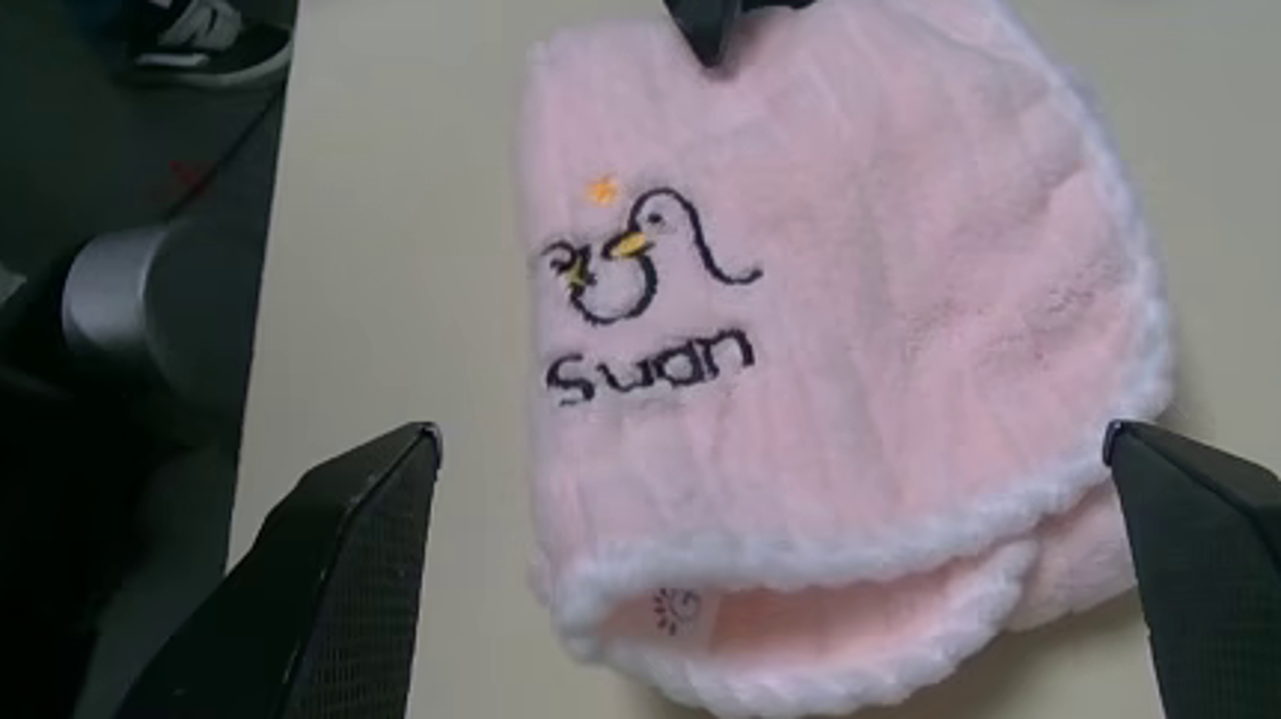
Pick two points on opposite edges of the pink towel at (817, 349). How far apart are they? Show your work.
True size ~ 12.8 cm
Edge pixels: (536, 361), (1169, 335)
Apparent size = sqrt((1169 - 536)**2 + (361 - 335)**2) = 634 px
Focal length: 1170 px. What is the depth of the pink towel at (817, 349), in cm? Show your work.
Depth = focal length * true size / apparent size = 1170 * 12.8 / 634 = 23.6 cm
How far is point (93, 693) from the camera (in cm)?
44.5
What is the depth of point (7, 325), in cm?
45.7
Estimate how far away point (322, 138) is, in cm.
33.2
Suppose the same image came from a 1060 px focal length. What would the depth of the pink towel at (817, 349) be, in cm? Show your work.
Depth = focal length * true size / apparent size = 1060 * 12.8 / 634 = 21.4 cm
